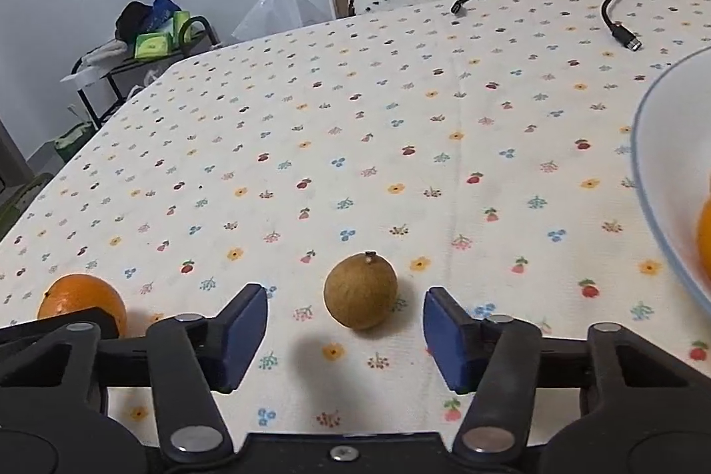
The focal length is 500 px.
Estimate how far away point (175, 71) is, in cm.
48.7
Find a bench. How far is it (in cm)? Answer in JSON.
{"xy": [329, 137], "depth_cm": 28.6}
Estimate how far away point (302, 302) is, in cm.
19.0
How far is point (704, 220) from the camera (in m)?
0.122
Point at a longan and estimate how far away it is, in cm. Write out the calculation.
Pixel: (360, 292)
Edge pixels: (334, 319), (390, 264)
Span in the image = √((390 - 334)² + (319 - 264)²) = 78 px
Actual span ≈ 2.7 cm
Depth = focal length · actual span / span in the image = 500 · 2.7 / 78 = 17.3 cm
